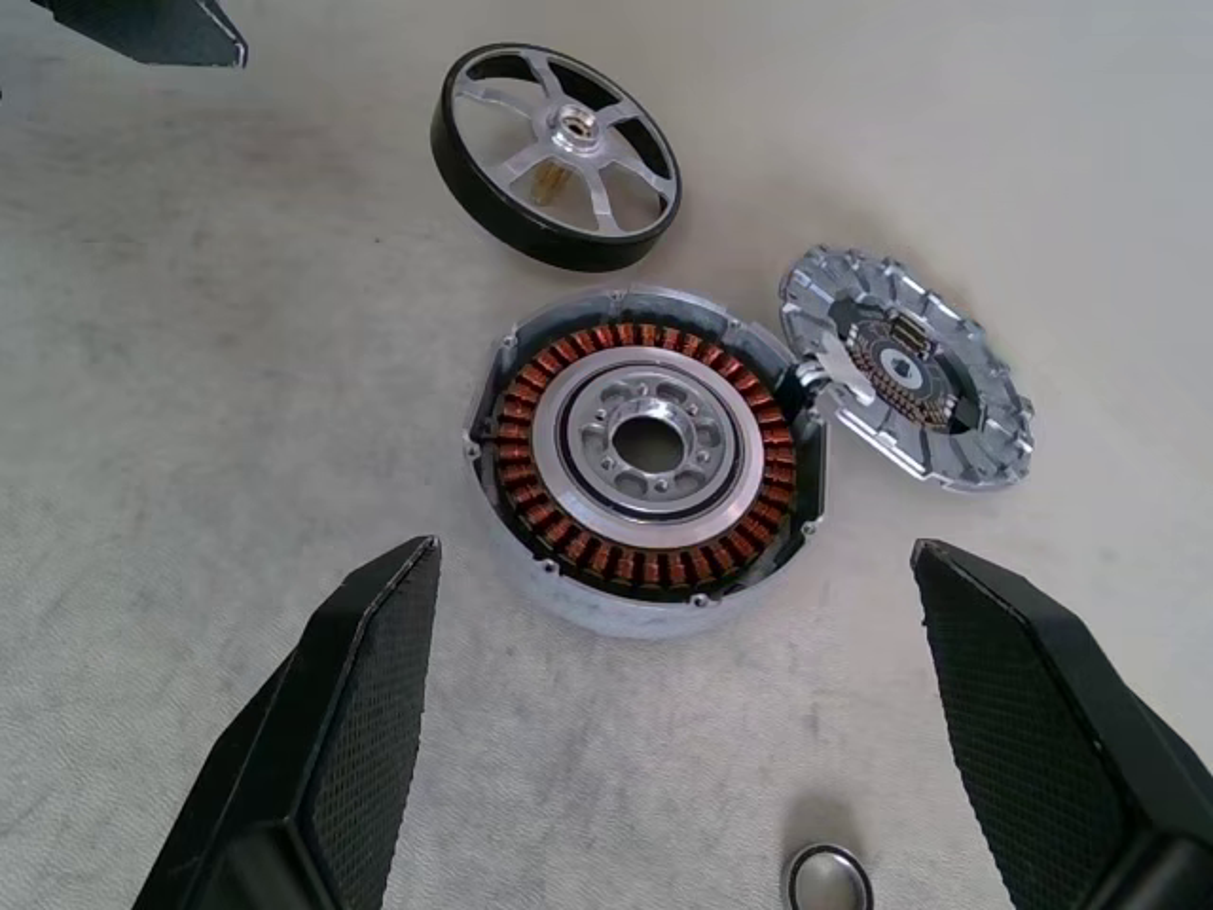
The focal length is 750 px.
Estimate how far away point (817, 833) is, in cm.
17.4
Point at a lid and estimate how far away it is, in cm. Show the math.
Location: (906, 370)
Opposite edges: (785, 277), (1028, 467)
Apparent size = √((1028 − 785)² + (467 − 277)²) = 308 px
Real size ≈ 9.5 cm
Depth = focal length × real size ÷ apparent size = 750 × 9.5 ÷ 308 = 23.1 cm
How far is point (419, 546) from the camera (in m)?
0.096
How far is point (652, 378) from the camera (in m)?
0.201
